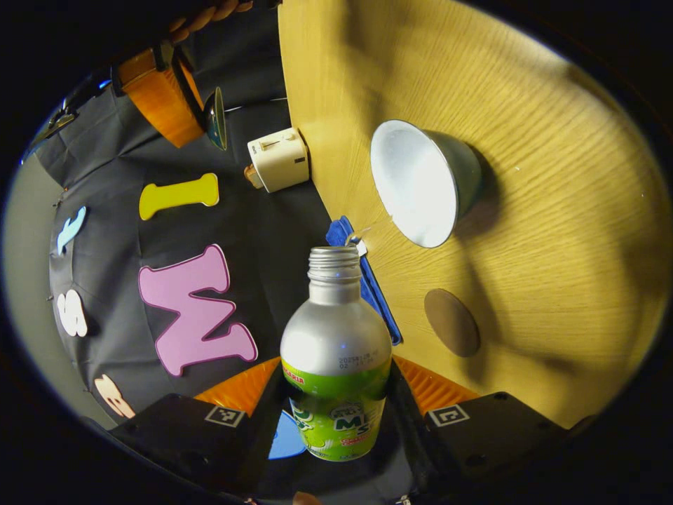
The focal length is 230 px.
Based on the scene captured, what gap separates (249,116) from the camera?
83.9cm

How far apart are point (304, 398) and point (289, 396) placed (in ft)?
0.06

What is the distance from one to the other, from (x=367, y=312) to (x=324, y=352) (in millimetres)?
31

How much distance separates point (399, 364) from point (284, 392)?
0.225ft

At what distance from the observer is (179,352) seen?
1.447 ft

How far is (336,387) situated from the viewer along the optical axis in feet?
0.29

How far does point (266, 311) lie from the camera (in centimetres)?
54.8

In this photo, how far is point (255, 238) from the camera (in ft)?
2.13

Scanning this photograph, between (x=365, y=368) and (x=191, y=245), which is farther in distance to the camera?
(x=191, y=245)

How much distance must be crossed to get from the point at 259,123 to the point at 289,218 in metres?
0.63

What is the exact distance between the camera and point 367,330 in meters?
0.10

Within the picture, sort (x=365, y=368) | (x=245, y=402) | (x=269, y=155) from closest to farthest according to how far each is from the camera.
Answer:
(x=245, y=402) → (x=365, y=368) → (x=269, y=155)

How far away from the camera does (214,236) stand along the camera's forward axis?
632 mm

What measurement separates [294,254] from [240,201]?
0.947 feet

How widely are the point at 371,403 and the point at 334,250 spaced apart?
0.10 m

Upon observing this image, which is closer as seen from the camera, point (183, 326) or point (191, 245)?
point (183, 326)

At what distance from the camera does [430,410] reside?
6.1 cm

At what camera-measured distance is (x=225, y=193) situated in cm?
70.5

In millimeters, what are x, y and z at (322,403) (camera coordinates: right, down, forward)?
(-7, 85, 89)

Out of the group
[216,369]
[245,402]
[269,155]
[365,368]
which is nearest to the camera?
[245,402]

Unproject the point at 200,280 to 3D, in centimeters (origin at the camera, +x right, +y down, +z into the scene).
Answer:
(-37.8, 8.7, 54.4)

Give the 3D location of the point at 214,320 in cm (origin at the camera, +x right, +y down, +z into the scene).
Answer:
(-31.7, 19.6, 50.2)
